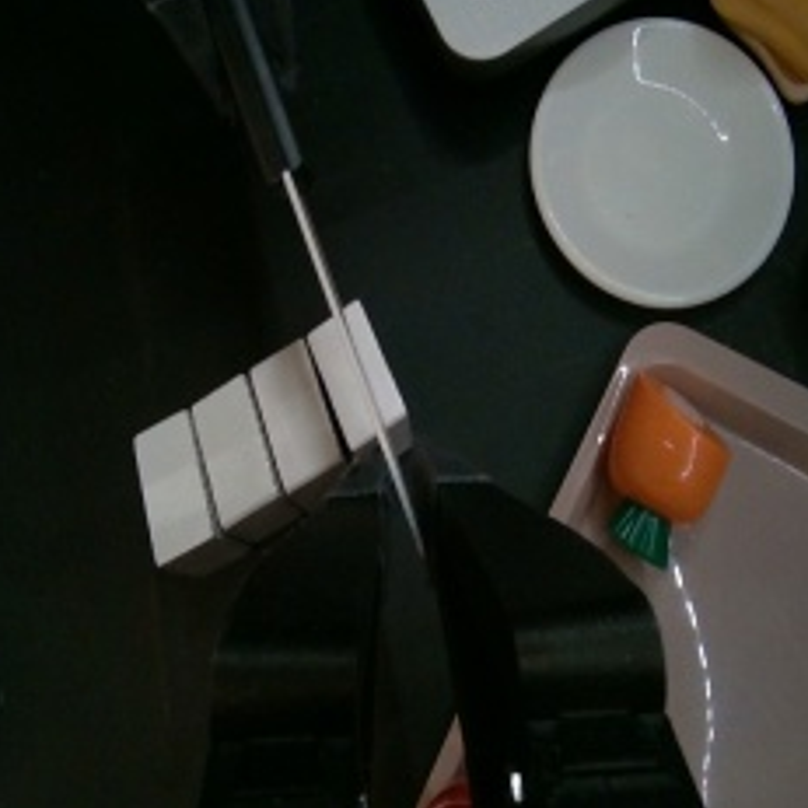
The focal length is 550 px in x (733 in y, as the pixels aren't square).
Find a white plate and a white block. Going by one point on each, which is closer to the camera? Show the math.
White plate: pixel (662, 155), depth ≈ 22.6 cm
White block: pixel (250, 505), depth ≈ 19.1 cm
Depths: 19.1 < 22.6
Closer to the camera: white block
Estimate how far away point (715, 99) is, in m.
0.227
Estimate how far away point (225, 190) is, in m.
0.261
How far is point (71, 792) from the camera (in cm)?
20.0
